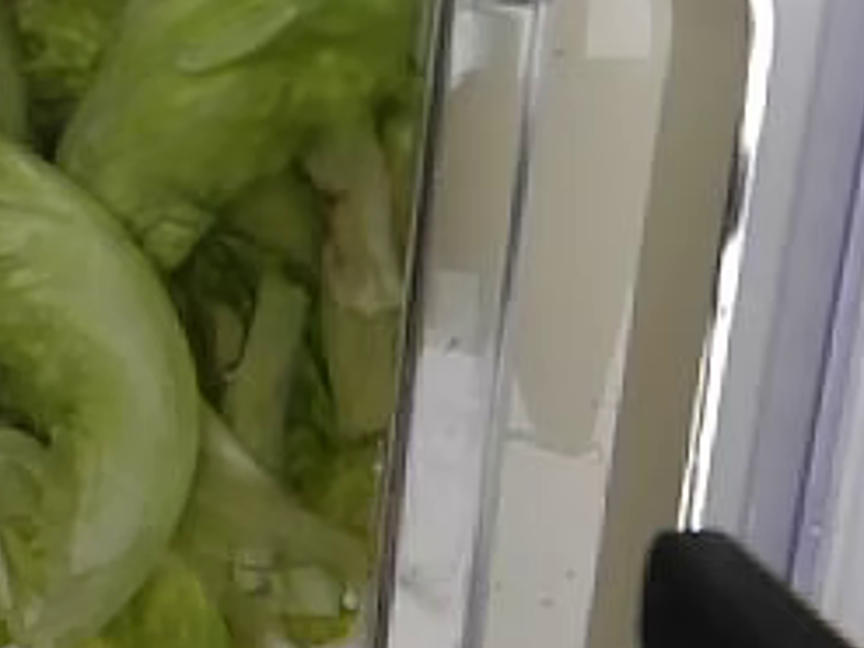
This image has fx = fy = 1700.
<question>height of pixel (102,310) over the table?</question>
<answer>Roughly 39 mm</answer>
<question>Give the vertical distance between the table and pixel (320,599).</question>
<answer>Roughly 24 mm</answer>
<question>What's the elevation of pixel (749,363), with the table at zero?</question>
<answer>Roughly 0 mm</answer>
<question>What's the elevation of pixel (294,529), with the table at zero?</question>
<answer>Roughly 27 mm</answer>
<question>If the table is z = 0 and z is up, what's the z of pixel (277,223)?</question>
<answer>Roughly 30 mm</answer>
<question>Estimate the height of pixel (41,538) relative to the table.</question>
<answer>Roughly 33 mm</answer>
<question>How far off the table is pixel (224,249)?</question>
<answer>Roughly 28 mm</answer>
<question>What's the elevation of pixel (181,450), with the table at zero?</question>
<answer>Roughly 37 mm</answer>
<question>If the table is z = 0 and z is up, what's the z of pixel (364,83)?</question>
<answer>Roughly 34 mm</answer>
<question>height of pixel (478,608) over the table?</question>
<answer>Roughly 0 mm</answer>
